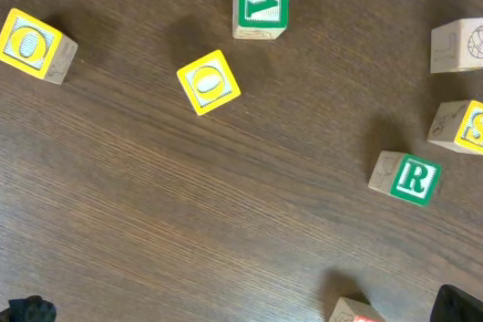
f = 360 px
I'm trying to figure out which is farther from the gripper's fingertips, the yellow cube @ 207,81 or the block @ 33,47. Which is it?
block

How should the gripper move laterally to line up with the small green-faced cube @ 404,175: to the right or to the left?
right

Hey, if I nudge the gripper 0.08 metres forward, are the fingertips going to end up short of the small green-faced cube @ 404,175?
Yes.

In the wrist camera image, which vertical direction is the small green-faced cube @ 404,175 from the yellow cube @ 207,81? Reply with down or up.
down

